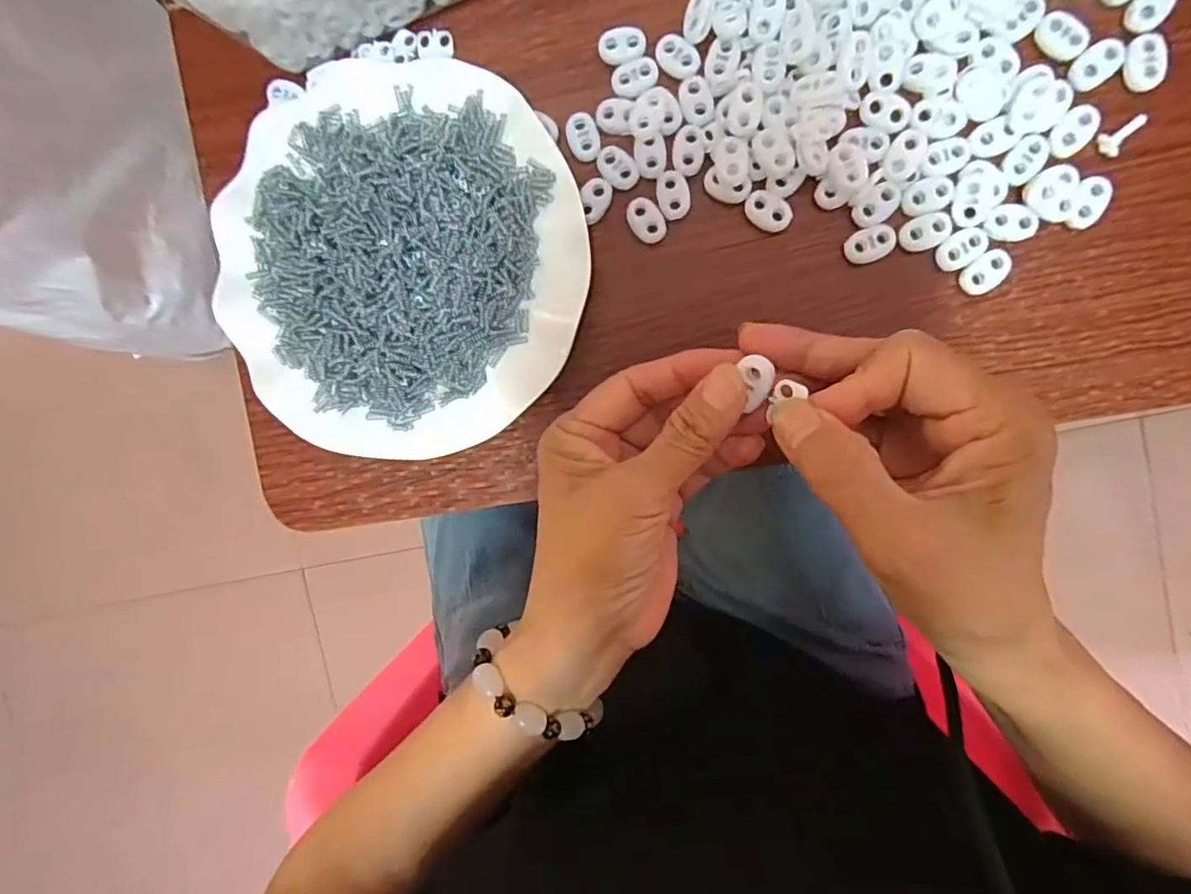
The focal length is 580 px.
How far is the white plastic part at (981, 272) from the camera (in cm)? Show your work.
Endpoints: (962, 291), (1010, 256)
Real size: about 2.7 cm
Size in the image = sqrt((1010 - 962)^2 + (291 - 256)^2) = 59 px
Distance from the camera = focal length * real size / size in the image = 580 * 2.7 / 59 = 26.5 cm
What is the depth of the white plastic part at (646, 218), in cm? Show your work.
Endpoints: (633, 199), (658, 242)
Real size: about 2.5 cm
Size in the image = sqrt((658 - 633)^2 + (242 - 199)^2) = 50 px
Distance from the camera = focal length * real size / size in the image = 580 * 2.5 / 50 = 29.0 cm
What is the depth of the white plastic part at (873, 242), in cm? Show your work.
Endpoints: (843, 253), (897, 238)
Real size: about 2.6 cm
Size in the image = sqrt((897 - 843)^2 + (253 - 238)^2) = 56 px
Distance from the camera = focal length * real size / size in the image = 580 * 2.6 / 56 = 26.9 cm
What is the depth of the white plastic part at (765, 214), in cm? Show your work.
Endpoints: (745, 200), (790, 223)
Real size: about 2.4 cm
Size in the image = sqrt((790 - 745)^2 + (223 - 200)^2) = 51 px
Distance from the camera = focal length * real size / size in the image = 580 * 2.4 / 51 = 27.3 cm
